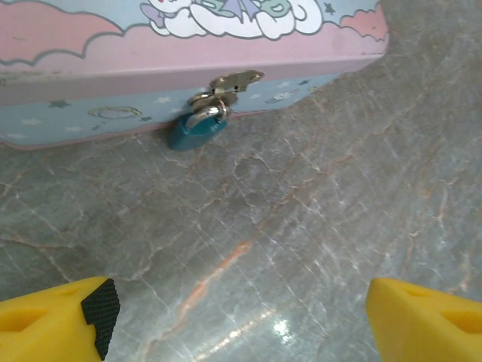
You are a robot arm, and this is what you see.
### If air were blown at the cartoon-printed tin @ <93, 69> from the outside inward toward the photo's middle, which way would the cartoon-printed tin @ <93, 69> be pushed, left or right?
right

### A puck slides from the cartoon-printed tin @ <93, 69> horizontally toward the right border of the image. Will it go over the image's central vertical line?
yes

